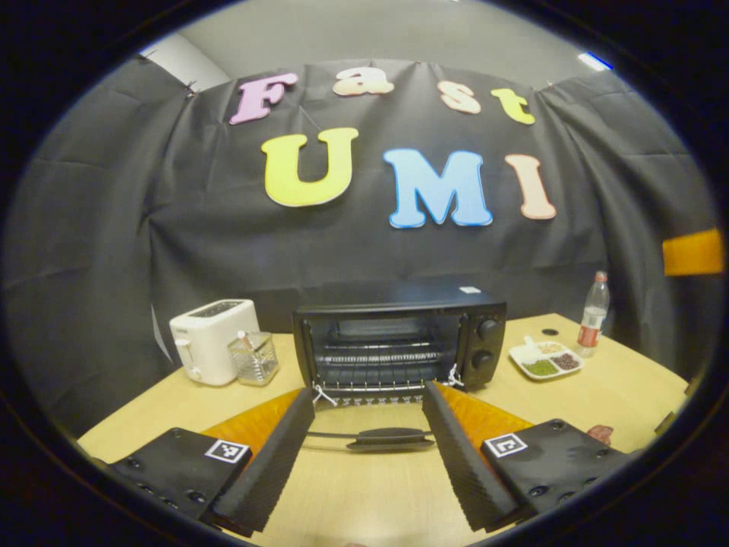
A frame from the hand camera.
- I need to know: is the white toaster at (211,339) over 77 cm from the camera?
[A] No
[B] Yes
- [A] No
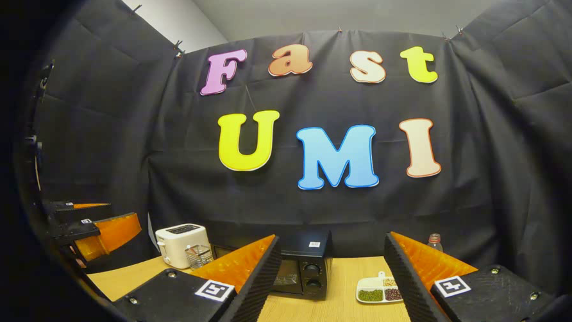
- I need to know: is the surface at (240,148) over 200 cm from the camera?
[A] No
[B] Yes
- [A] No
